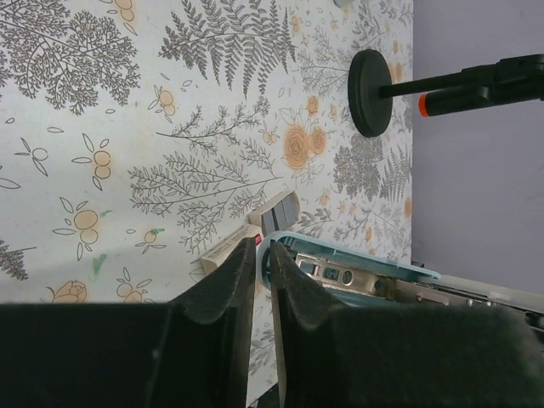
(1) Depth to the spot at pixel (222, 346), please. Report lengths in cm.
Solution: About 5.6 cm from the camera.
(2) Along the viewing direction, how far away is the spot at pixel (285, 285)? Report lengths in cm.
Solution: It's 9.3 cm away.
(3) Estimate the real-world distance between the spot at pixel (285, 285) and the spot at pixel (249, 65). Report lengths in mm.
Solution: Somewhere around 237 mm.
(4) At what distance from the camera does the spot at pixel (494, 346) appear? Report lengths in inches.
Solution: Depth: 1.2 in.
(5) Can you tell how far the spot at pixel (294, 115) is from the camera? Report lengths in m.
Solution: Depth: 0.334 m.
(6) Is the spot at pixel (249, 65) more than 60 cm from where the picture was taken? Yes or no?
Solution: No.
